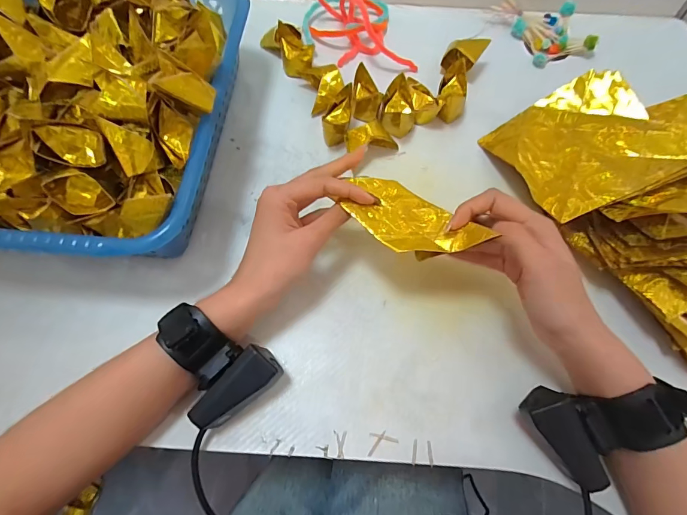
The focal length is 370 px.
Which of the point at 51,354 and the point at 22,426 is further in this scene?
the point at 51,354

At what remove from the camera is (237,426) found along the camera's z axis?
303mm

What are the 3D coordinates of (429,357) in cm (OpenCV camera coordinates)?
(7.6, 8.8, 32.8)

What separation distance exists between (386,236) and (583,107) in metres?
0.287

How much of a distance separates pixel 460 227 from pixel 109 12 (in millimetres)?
365

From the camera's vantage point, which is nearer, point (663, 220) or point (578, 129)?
point (663, 220)

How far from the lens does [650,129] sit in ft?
1.179

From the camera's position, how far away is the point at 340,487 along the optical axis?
42.9 cm

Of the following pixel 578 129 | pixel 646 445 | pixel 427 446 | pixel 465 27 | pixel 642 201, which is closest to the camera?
pixel 646 445

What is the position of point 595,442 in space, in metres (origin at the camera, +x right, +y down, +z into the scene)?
(0.177, 0.131, 0.263)

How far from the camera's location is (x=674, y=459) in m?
0.253

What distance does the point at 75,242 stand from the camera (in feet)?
0.896

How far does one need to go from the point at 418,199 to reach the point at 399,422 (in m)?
0.185

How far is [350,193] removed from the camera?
0.968ft

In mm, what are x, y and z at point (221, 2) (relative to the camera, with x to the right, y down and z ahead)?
(-137, -287, 418)

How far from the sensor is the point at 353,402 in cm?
31.0

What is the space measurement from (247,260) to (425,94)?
0.288 meters

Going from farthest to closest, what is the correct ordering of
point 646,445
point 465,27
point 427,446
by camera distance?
1. point 465,27
2. point 427,446
3. point 646,445

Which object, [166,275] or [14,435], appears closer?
[14,435]

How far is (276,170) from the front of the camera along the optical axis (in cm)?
39.8

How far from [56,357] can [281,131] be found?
0.315 metres

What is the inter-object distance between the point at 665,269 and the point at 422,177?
0.227 meters

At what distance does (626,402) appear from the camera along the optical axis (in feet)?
0.829
